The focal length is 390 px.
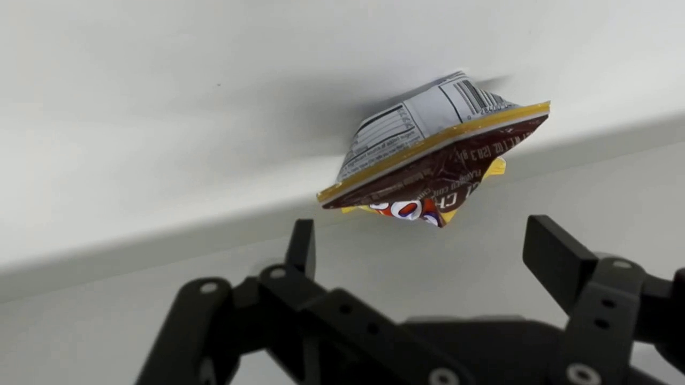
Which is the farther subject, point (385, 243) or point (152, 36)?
point (385, 243)

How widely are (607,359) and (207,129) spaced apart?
0.649 ft

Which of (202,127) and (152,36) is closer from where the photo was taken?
(152,36)

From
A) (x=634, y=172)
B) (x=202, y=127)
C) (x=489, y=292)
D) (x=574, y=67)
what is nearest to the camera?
(x=202, y=127)

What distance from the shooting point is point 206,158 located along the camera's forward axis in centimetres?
23.9

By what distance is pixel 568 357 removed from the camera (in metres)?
0.073

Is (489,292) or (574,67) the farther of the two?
(489,292)

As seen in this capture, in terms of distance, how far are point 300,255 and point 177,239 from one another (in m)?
0.247

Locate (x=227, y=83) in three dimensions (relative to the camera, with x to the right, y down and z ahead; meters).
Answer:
(-0.056, -0.049, 0.184)

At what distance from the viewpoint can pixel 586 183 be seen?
0.394m

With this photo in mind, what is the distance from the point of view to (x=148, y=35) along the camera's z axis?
15.1 centimetres

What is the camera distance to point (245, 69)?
0.588ft

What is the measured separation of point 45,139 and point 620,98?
0.375 meters

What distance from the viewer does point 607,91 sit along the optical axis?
284mm

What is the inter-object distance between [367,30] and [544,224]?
11.2 centimetres

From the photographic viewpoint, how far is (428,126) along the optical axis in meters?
0.208

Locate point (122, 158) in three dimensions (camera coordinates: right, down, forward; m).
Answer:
(-0.125, -0.017, 0.219)

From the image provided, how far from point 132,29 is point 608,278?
17.8 cm

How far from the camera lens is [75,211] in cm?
25.8

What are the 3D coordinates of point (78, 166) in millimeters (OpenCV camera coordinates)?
(-148, -12, 216)

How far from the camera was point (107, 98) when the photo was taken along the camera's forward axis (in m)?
0.176

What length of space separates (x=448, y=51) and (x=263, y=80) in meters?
0.096

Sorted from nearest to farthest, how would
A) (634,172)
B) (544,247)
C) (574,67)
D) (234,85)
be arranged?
(544,247) < (234,85) < (574,67) < (634,172)
